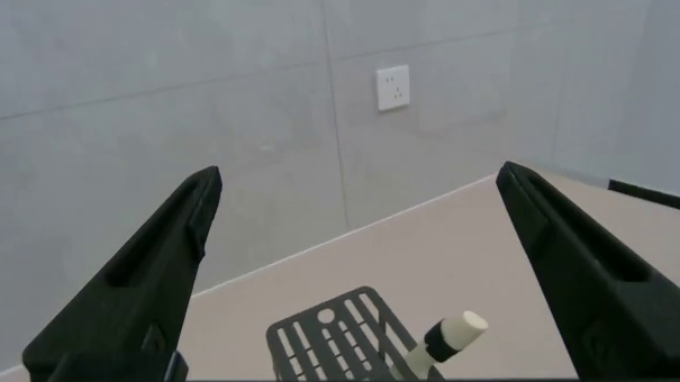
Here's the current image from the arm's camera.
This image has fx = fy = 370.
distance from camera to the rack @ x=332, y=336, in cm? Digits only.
33.5
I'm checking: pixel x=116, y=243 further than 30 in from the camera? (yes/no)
no
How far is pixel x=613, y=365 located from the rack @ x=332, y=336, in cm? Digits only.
28.6
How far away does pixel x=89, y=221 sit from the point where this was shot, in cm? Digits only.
57.2
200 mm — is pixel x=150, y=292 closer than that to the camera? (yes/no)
yes
